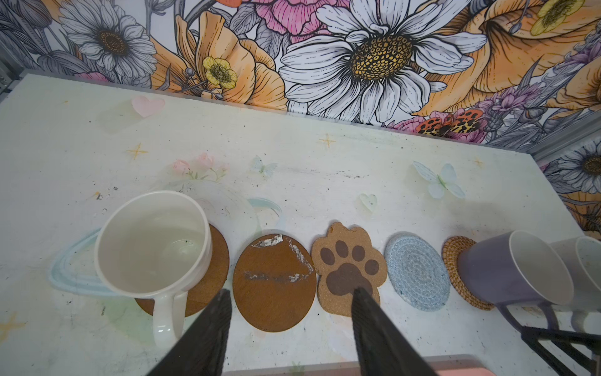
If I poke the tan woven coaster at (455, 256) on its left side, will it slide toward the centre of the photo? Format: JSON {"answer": "no"}
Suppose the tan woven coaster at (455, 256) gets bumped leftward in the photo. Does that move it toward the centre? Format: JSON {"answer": "yes"}
